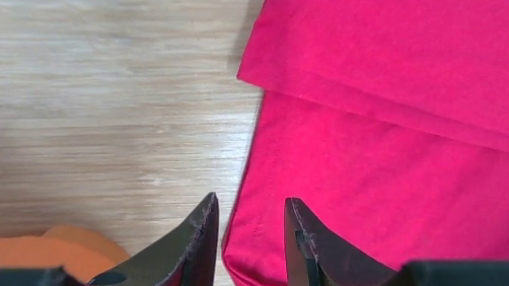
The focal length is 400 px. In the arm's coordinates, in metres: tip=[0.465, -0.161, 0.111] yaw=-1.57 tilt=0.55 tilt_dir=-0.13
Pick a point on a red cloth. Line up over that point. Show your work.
Red cloth: at (416, 50)
Where the gripper would land: (242, 133)
Error right in the picture ≈ 0.098 m
Error up in the picture ≈ 0.049 m
Picture right, in the arm's axes = (cos(yaw), sin(yaw)) = (cos(-1.57), sin(-1.57)) = (0.001, -1.000)
Picture up, in the arm's axes = (-sin(yaw), cos(yaw)) = (1.000, 0.001)
Move = error right · picture right + error up · picture up = 0.098 · (0.001, -1.000) + 0.049 · (1.000, 0.001) = (0.049, -0.098) m
Goal = tip + move = (0.465, -0.161) + (0.049, -0.098) = (0.514, -0.259) m
Length of the move = √(0.049² + (-0.098)²) = 0.110 m
Already lined up (within 0.02 m)? 0.110 ≥ 0.02, so no
